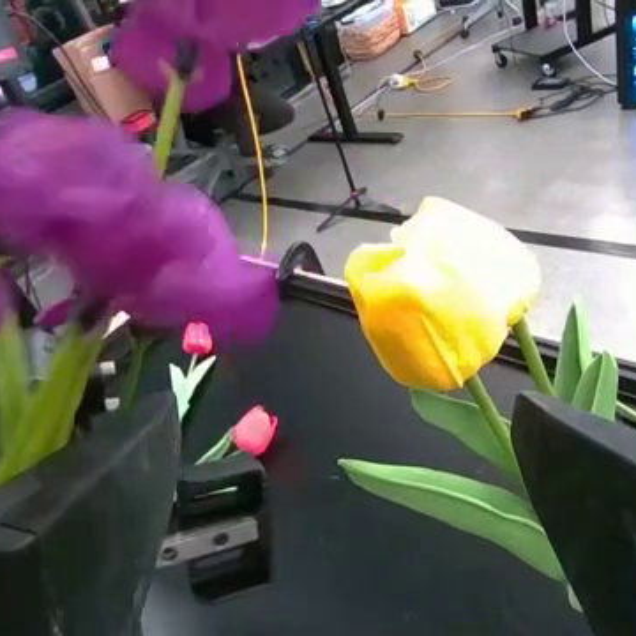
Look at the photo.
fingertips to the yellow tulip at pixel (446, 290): 4 cm
